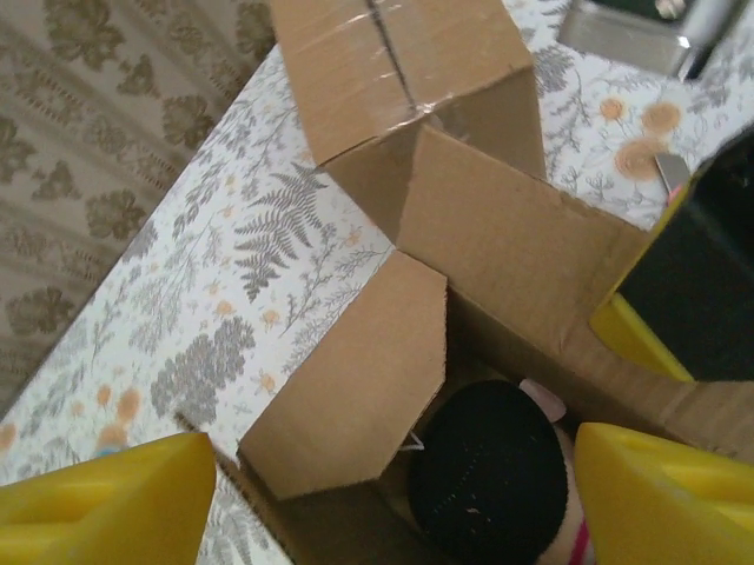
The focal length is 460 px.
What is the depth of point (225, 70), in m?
0.556
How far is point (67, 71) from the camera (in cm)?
43.8
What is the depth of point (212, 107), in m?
0.566
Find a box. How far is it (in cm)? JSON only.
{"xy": [381, 67], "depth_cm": 27.9}
